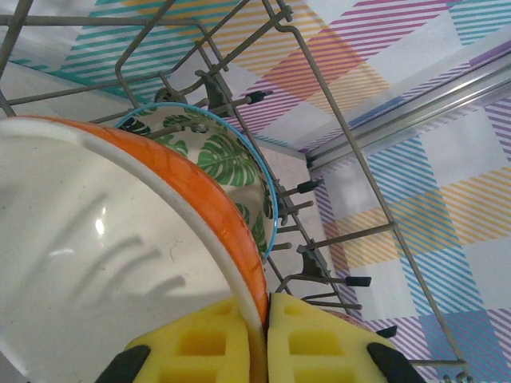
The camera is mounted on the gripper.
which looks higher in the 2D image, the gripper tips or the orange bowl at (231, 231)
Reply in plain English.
The orange bowl at (231, 231) is higher in the 2D image.
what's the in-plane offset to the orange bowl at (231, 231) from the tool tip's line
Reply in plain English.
Aligning the claw with the orange bowl at (231, 231) in the gripper's frame takes 0.6 cm left and 3.1 cm up.
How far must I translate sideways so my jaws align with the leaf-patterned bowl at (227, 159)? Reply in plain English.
Laterally, the leaf-patterned bowl at (227, 159) lies away from the gripper tips by 1.9 cm left.
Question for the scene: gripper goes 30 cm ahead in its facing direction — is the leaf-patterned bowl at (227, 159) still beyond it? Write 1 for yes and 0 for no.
0
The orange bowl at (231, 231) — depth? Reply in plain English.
The orange bowl at (231, 231) sits 7.5 cm from the camera.
